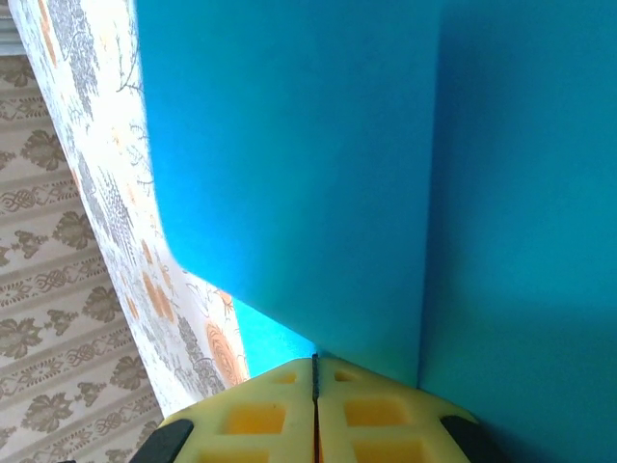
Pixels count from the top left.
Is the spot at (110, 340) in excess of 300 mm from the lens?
yep

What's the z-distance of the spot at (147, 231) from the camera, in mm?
233 mm

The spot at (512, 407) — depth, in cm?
6.1 cm

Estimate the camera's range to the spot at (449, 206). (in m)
0.061 m

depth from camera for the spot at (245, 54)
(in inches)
3.1 in

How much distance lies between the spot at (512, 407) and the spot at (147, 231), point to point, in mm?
221 mm

